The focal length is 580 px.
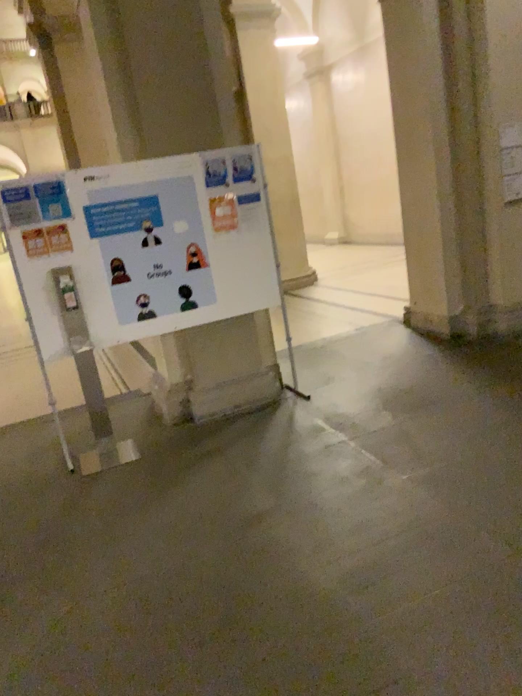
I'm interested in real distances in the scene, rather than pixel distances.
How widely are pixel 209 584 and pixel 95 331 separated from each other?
206cm

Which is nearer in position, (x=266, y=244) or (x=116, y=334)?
(x=116, y=334)

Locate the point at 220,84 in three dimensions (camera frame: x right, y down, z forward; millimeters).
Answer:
(-284, -1838, 4137)

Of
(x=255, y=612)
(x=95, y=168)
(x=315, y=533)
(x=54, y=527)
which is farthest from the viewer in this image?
(x=95, y=168)

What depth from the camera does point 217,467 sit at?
3607 millimetres

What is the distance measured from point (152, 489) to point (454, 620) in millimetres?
1921

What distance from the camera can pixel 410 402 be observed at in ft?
13.4

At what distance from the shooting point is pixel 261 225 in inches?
172

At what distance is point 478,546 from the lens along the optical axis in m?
2.45

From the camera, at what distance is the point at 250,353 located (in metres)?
4.57

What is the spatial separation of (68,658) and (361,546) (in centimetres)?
128

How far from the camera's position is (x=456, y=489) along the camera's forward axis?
2896 millimetres

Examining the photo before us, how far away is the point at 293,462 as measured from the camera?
350 centimetres

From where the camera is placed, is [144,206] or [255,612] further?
[144,206]

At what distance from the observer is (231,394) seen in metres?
4.51

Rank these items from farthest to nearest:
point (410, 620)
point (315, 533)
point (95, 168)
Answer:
point (95, 168) → point (315, 533) → point (410, 620)

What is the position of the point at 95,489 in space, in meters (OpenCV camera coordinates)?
(-1.02, 0.92, 3.56)

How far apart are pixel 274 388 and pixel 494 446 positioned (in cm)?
185

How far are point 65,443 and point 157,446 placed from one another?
2.59 ft

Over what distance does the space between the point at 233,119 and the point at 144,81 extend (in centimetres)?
74

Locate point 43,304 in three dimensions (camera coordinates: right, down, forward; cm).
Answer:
(-144, -24, 384)

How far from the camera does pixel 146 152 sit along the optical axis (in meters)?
4.00
